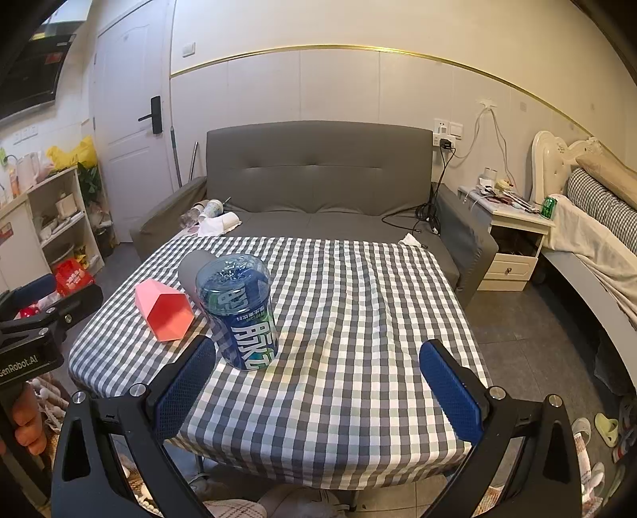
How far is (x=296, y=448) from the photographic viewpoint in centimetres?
17.1

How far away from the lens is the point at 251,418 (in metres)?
0.196

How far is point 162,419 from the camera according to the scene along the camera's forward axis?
5.5 centimetres

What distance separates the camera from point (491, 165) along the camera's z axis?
1071 mm

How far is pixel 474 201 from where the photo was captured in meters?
1.016

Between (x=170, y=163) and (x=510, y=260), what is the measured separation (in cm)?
206.7

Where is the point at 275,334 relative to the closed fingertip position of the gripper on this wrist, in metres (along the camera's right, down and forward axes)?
(-0.046, 0.033, 0.117)

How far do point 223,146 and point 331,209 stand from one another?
666mm

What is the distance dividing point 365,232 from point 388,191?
0.953 feet

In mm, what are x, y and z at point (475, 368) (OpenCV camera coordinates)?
(187, 119, 231)

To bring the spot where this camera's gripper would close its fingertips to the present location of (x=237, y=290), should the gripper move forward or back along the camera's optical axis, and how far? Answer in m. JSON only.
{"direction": "forward", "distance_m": 0.070}

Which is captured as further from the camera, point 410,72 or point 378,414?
point 410,72

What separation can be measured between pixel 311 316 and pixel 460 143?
1.298 meters

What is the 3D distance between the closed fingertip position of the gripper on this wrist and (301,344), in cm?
15.8

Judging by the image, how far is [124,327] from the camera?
27.5 centimetres

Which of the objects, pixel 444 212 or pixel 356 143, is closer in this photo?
pixel 444 212

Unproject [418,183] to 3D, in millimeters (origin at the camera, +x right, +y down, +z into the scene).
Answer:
(485, -407, 1075)

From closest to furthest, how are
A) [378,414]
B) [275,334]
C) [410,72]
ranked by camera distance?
[378,414]
[275,334]
[410,72]

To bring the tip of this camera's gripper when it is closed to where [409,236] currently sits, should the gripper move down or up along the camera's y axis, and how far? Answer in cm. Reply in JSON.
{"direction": "up", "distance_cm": 15.3}

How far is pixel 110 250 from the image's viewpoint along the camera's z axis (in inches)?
59.98

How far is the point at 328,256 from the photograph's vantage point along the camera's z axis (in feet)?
1.421

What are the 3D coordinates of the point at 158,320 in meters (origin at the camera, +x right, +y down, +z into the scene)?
(-0.192, 0.064, 0.245)

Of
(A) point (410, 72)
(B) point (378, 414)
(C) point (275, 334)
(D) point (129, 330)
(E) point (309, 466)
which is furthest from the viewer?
(A) point (410, 72)

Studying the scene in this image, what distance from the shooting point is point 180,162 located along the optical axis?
1.253 meters

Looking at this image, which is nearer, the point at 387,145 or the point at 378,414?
the point at 378,414

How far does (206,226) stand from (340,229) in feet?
1.919

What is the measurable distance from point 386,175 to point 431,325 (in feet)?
3.142
